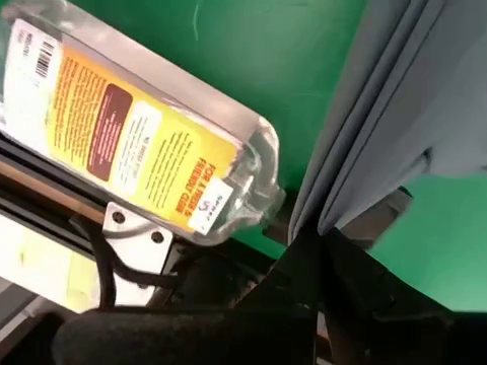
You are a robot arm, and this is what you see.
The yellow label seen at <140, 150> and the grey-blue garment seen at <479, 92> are 16.7 cm apart.
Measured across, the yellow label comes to 8.7 cm.
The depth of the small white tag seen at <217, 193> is 16.9 cm.
